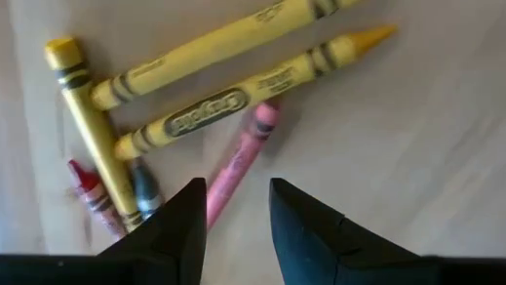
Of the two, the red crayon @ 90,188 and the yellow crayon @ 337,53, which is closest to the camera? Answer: yellow crayon
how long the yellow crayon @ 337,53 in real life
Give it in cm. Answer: 9.5
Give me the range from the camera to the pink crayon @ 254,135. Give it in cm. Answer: 10.8
